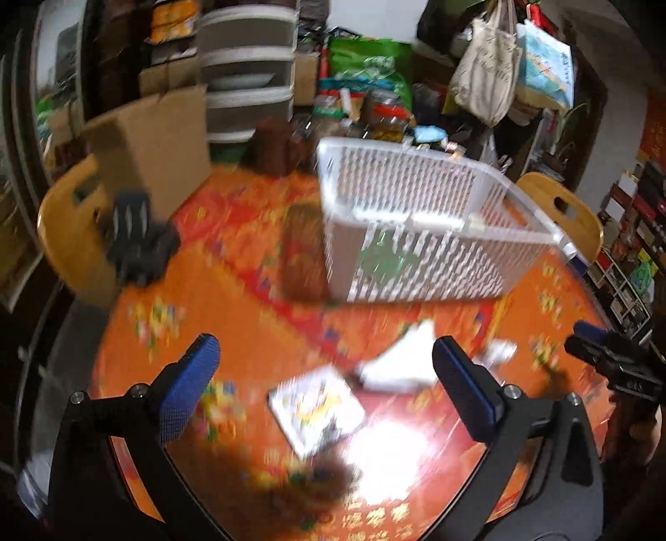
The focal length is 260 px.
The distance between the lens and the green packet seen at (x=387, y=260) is 223 mm.
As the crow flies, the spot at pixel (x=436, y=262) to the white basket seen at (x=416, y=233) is 47 mm.
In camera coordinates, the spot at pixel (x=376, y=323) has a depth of 273 mm.
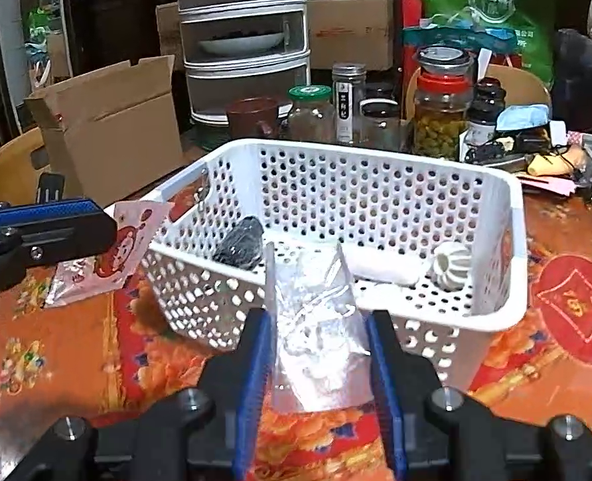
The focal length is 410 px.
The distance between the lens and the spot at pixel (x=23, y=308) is 412 mm.
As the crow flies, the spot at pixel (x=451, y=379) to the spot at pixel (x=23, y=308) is 463 mm.
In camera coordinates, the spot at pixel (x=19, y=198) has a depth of 640 mm.
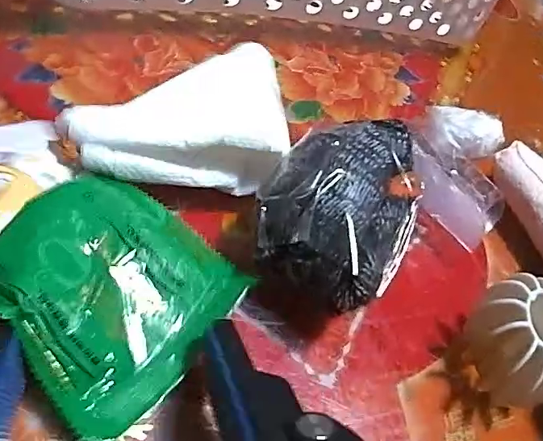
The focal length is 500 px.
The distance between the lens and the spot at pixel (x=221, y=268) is 136 mm.
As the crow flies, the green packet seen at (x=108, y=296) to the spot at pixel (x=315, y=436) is 62 mm.
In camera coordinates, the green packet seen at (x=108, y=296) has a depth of 114 mm.
